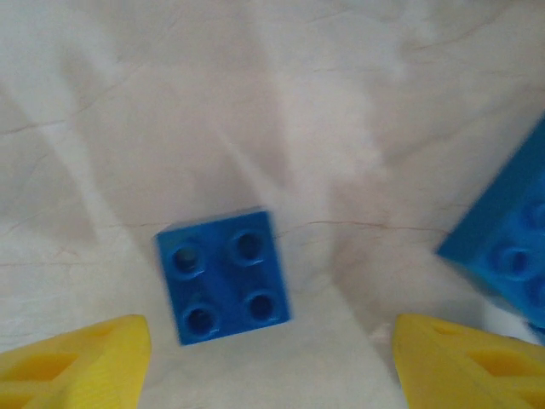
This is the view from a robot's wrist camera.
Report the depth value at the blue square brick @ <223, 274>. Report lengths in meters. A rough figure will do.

Close to 0.09 m.

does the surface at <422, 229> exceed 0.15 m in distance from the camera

No

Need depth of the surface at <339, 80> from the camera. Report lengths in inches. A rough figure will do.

That's 4 in.

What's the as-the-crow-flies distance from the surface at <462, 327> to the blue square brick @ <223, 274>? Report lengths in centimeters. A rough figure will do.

Around 6 cm.

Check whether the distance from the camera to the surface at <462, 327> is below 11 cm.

Yes

